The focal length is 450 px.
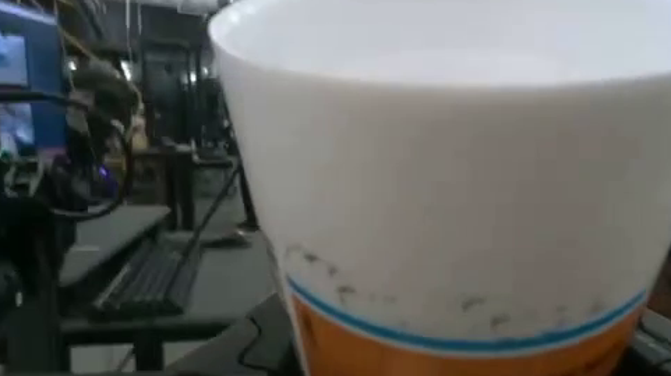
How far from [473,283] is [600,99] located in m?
0.02

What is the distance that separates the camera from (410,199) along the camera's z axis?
45 mm

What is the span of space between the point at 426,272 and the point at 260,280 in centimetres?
93.8

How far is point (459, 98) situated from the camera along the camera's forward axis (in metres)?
0.04

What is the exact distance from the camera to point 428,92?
0.04 m

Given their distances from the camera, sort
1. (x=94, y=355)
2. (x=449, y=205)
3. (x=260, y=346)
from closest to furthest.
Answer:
1. (x=449, y=205)
2. (x=260, y=346)
3. (x=94, y=355)

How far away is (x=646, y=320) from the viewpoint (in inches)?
2.51

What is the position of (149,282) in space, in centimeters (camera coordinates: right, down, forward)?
(-32.9, 16.9, 84.2)

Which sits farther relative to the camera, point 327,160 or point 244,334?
point 244,334

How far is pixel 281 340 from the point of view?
0.07 m

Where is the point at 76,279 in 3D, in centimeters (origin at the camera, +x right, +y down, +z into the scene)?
(-40.3, 14.3, 74.6)

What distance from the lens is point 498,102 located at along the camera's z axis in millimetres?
39

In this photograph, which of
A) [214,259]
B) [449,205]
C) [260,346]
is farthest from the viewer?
[214,259]

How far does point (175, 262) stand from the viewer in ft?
3.14

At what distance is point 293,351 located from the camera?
0.222 ft

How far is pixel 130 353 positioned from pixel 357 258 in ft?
2.60

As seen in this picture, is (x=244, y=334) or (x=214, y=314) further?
(x=214, y=314)

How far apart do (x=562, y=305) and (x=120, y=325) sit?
796 mm

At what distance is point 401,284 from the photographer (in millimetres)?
50

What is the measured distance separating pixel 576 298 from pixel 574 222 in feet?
0.04

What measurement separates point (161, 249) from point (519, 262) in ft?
3.44

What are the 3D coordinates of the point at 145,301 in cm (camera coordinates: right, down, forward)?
(-30.9, 18.7, 77.4)

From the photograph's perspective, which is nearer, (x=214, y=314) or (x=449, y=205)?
(x=449, y=205)
